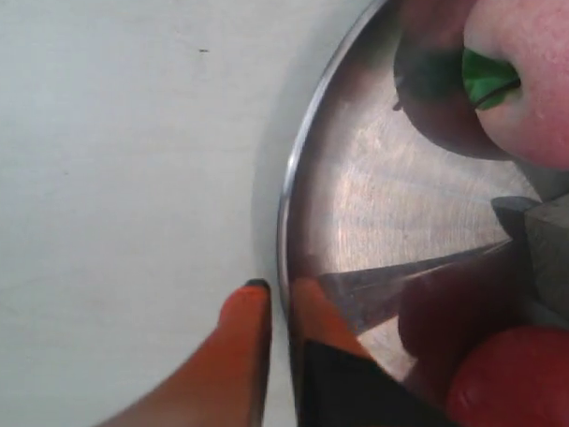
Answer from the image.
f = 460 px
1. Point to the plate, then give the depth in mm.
(373, 201), 175 mm
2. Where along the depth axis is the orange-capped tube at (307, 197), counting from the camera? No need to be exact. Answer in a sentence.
No orange-capped tube in view, so I can't say.
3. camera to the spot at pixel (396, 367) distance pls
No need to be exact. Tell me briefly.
Depth: 187 mm.
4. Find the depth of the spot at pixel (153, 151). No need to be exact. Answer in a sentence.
The depth is 175 mm.
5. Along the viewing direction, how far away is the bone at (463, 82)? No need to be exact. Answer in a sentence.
I can't see the bone here.
